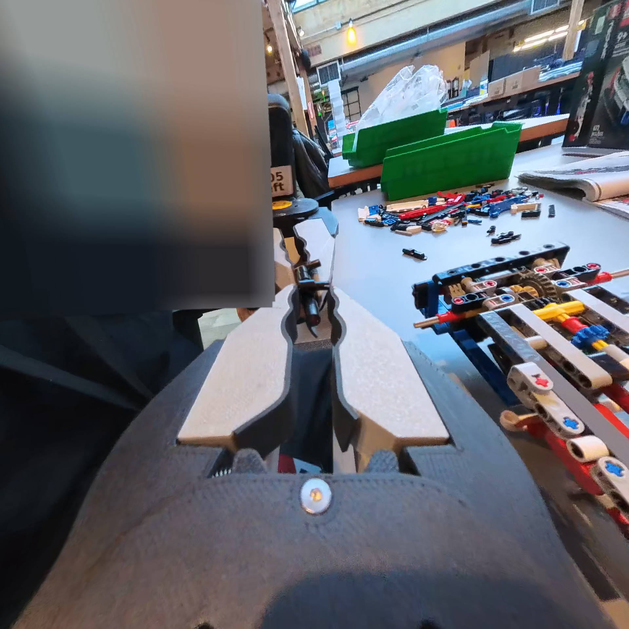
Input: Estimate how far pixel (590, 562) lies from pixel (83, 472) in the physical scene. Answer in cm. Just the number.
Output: 25.1
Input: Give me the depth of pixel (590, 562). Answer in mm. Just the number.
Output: 113
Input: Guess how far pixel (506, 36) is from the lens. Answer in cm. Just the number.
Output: 481.9
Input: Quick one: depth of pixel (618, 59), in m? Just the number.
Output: 0.548
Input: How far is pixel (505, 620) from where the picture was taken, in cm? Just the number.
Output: 3.7
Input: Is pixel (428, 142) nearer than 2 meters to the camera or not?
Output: yes
